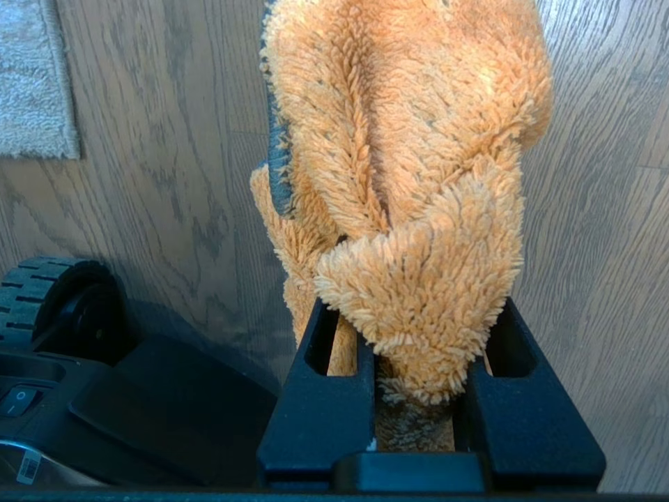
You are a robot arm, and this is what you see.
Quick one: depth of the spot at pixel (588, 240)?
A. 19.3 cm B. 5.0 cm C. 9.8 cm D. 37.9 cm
D

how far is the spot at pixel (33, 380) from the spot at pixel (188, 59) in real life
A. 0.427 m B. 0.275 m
B

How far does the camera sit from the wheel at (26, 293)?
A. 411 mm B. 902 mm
A

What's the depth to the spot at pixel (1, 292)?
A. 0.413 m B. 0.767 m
A

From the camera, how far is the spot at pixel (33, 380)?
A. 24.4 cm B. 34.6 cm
B

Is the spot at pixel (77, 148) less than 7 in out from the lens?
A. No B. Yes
A

